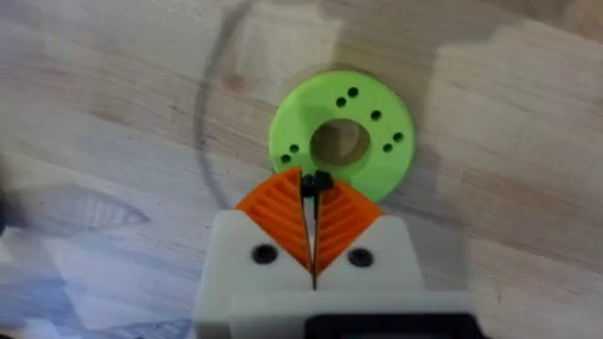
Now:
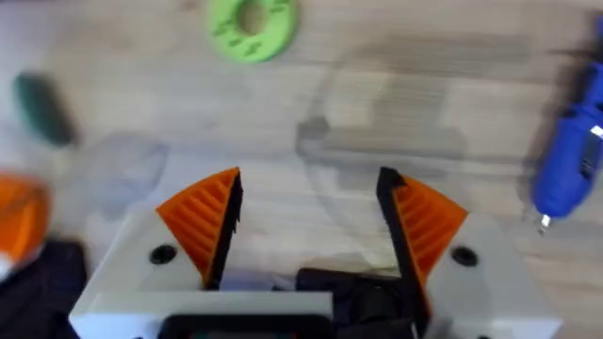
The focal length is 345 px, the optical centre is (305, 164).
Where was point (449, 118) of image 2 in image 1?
[577, 320]
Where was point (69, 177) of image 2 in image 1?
[0, 263]
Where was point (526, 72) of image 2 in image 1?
out of view
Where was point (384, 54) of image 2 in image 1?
[530, 227]
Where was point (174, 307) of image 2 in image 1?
on the gripper
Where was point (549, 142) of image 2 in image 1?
out of view
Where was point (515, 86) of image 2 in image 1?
out of view
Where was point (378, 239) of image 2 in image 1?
out of view
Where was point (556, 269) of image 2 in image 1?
out of view
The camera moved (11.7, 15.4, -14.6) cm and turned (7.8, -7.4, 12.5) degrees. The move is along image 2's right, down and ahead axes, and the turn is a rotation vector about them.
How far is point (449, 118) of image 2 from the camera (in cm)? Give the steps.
In image 1: (577, 320)
Lens distortion: small
With the camera's turn undone = (577, 320) rotated by (-7.8, 7.4, -12.5) degrees = (722, 323)
Shift in x = 722 − 449 = 273 px
Pixels from centre = 722 − 305 = 417 px
Depth = (focal length × move right − pixels from centre × move ahead) ÷ shift = (345 × 11.7 − 417 × (-14.6)) ÷ 273 = (4036.5 − (-6088.2)) ÷ 273 = 10124.7 ÷ 273 = 37.1 cm
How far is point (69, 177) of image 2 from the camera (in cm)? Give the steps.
In image 1: (0, 263)
Lens distortion: small
With the camera's turn undone = (0, 263) rotated by (-7.8, 7.4, -12.5) degrees = (88, 362)
Shift in y = 362 − 177 = 185 px
Pixels from centre = 362 − 164 = 198 px
Depth = (focal length × move down − pixels from centre × move ahead) ÷ shift = (345 × 15.4 − 198 × (-14.6)) ÷ 185 = (5313 − (-2890.8)) ÷ 185 = 8203.8 ÷ 185 = 44.3 cm
